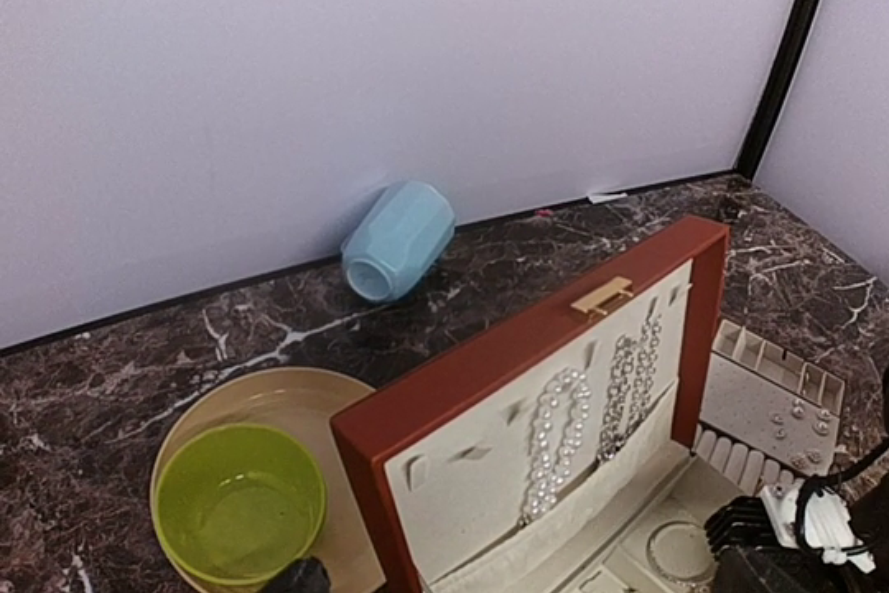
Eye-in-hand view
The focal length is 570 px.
Query: Suppose a robot drags the case at (595, 587) a little to the right. Relative to the image, is that toward the centre or away from the centre?
Result: away from the centre
Query: Which way does the green bowl at (239, 513) travel if it's shoved inward, toward the photo's middle, left or right?
Result: right
Query: Which way should the plate at (293, 401) be pushed to move it toward the nearest side edge of the photo, left or right?
Result: left
